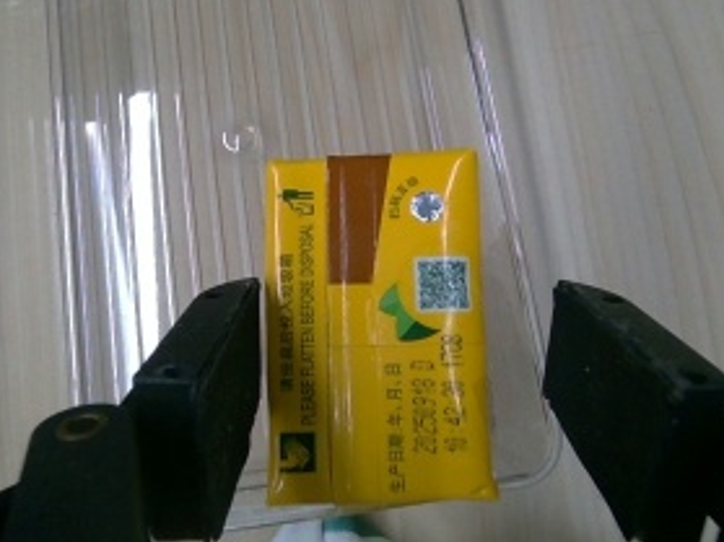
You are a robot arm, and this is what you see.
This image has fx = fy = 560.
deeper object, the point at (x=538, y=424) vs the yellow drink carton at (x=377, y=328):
the point at (x=538, y=424)
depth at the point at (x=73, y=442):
6.2 cm
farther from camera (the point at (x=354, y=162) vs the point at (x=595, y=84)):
the point at (x=595, y=84)
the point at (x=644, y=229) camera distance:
21.6 cm
